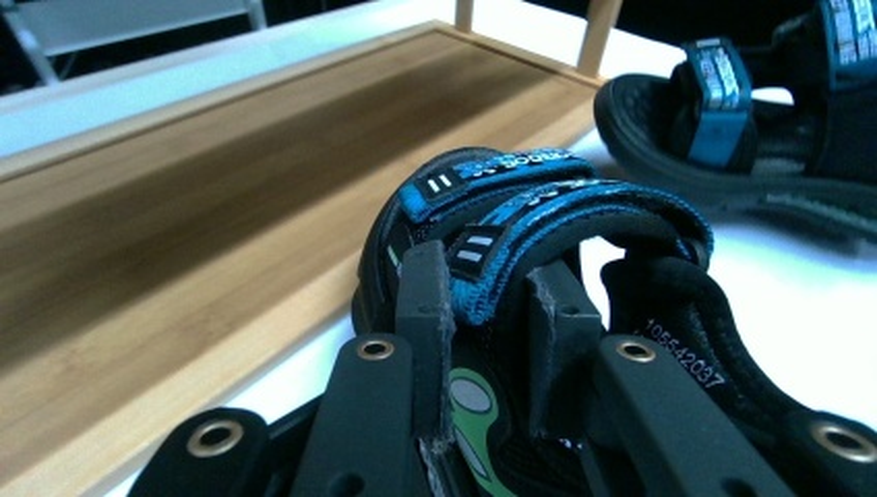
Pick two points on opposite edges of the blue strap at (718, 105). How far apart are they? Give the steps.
Real span ≈ 6.3 cm
Edge pixels: (715, 40), (722, 166)
Span in pixels = √((722 − 715)² + (166 − 40)²) = 126 px
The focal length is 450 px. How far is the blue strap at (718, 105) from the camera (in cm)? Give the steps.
Distance from the camera = focal length × real span / span in pixels = 450 × 6.3 / 126 = 22.5 cm
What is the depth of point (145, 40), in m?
1.910
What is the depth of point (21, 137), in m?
0.304
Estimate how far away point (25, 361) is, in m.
0.174
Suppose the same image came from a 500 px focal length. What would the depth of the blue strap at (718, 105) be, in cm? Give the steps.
Distance from the camera = focal length × real span / span in pixels = 500 × 6.3 / 126 = 25.0 cm
